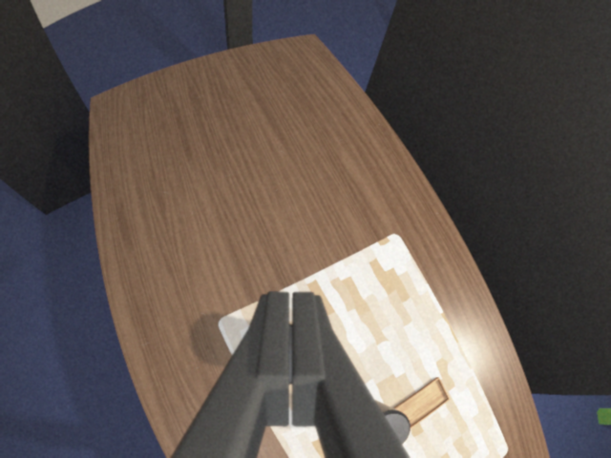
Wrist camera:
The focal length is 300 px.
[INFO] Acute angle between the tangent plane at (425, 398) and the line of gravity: 89 degrees
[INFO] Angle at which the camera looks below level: 67 degrees
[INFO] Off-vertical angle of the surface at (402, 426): 90 degrees
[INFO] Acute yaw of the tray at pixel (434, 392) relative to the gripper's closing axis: 27 degrees
